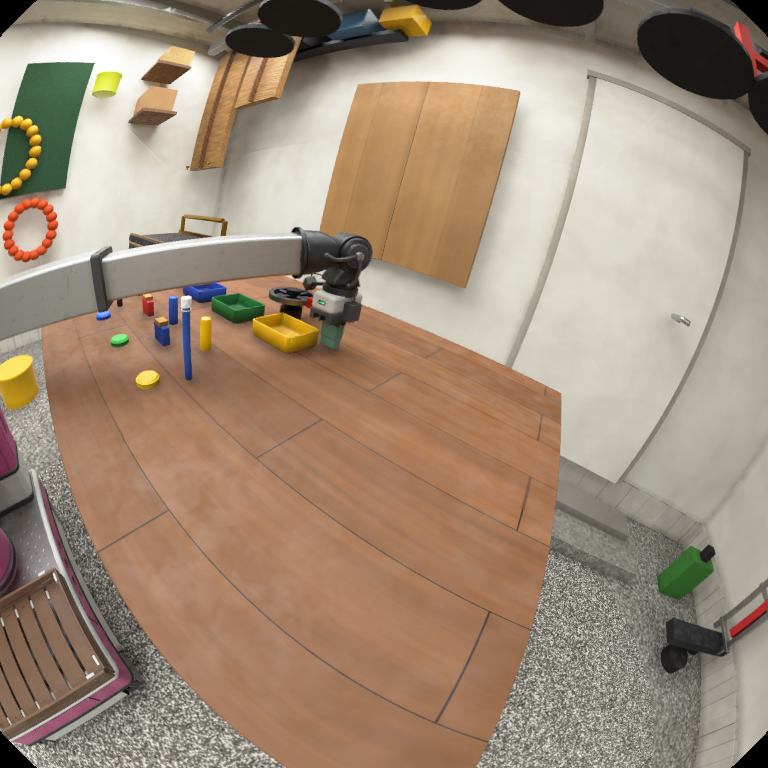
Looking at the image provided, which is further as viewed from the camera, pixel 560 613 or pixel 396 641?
pixel 560 613

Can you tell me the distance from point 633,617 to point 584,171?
229.2 centimetres

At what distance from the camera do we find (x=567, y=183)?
120.3cm

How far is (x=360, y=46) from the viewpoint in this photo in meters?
1.295

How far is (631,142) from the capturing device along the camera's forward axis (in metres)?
0.898

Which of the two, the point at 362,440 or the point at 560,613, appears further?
the point at 560,613

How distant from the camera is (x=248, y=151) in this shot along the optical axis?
2.280 m

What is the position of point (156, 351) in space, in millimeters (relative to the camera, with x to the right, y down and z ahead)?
(-413, -59, 461)

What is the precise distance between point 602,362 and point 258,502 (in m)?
1.731

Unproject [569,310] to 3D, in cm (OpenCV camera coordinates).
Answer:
(98.0, -38.8, 141.7)

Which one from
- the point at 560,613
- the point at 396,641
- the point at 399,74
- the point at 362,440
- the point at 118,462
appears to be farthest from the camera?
the point at 399,74

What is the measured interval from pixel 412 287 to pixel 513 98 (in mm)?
1395

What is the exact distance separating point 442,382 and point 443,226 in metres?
1.362

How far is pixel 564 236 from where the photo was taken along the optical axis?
51.35 inches

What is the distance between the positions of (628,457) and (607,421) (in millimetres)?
291

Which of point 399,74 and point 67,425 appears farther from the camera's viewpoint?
point 399,74

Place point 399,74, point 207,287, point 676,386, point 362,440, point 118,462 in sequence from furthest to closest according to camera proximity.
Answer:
point 399,74 → point 676,386 → point 207,287 → point 362,440 → point 118,462

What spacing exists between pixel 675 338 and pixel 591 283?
573 millimetres

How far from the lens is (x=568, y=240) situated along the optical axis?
130.1 centimetres

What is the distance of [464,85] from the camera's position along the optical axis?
120.9 centimetres

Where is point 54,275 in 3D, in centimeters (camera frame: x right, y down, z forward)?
(-45.4, -14.9, 23.6)

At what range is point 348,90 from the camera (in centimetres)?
163.0

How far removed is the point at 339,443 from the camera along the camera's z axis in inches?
15.49
